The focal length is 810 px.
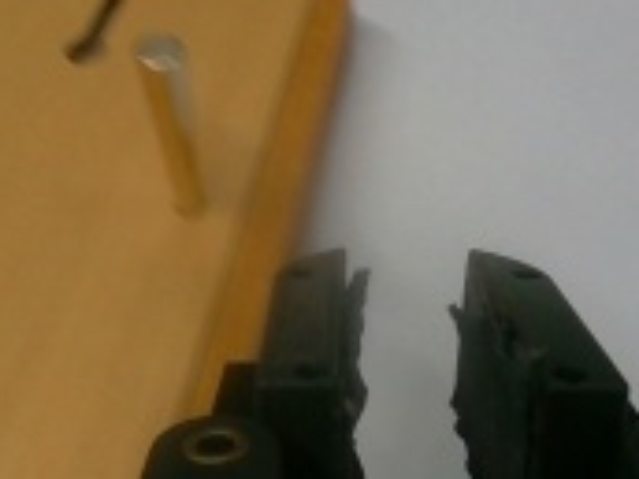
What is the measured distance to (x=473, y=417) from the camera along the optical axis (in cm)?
9.4

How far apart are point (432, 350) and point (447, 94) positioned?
7.7 cm

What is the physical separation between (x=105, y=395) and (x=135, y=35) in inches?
3.82

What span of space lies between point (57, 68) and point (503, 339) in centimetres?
14.5

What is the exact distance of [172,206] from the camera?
165 millimetres

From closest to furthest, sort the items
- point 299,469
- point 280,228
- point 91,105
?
1. point 299,469
2. point 280,228
3. point 91,105

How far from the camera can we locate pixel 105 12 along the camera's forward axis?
20.5 cm

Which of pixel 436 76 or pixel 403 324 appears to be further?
pixel 436 76

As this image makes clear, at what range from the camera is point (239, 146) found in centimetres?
17.4

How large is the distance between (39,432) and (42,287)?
0.031 metres

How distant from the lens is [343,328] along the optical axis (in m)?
0.087

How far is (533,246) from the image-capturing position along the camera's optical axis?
17.9cm

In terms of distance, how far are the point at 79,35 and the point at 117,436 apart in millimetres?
108

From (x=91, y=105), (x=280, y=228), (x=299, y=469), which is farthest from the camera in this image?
(x=91, y=105)

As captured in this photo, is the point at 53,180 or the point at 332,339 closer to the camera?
the point at 332,339

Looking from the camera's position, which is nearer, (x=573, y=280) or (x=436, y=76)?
(x=573, y=280)

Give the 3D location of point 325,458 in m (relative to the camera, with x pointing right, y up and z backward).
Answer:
(0.001, -0.021, -0.076)

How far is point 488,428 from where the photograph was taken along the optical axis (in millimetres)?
87

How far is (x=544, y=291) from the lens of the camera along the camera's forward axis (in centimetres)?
9.2

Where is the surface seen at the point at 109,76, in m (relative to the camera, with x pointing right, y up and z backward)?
(-0.049, 0.038, -0.191)

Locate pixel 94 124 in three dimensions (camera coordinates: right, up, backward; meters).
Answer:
(-0.050, 0.025, -0.181)

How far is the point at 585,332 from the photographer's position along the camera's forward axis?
0.272 feet

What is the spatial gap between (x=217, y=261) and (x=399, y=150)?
0.212ft
